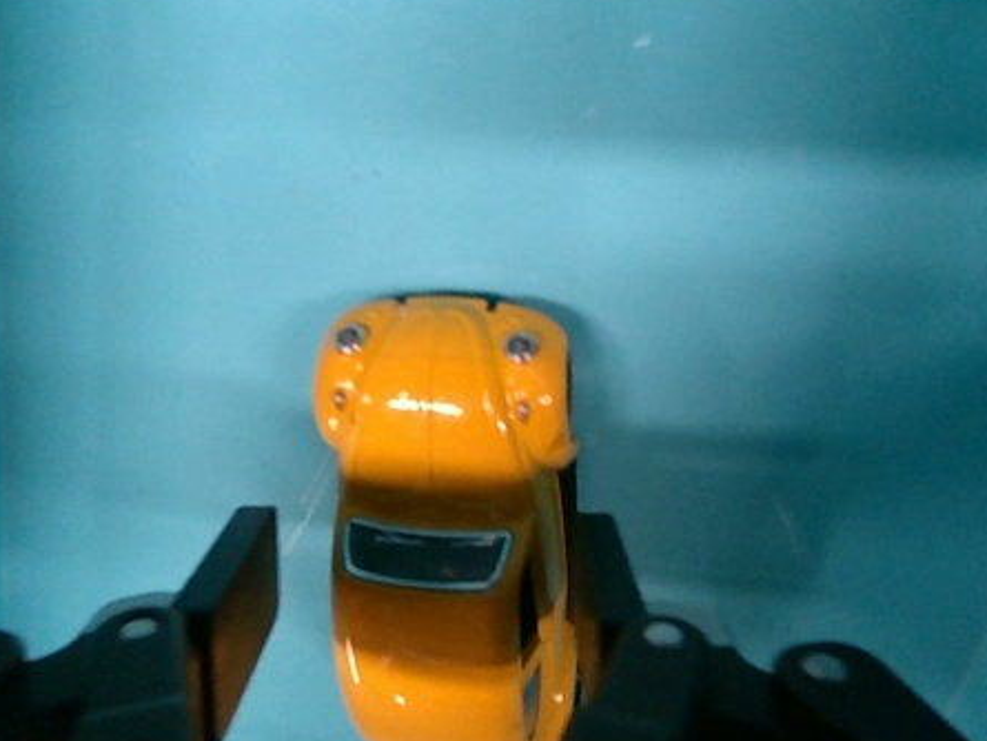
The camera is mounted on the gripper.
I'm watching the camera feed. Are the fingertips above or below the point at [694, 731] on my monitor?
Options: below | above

above

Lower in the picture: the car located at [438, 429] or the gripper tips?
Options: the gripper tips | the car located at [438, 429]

the gripper tips

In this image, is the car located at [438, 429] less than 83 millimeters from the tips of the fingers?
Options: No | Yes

Yes

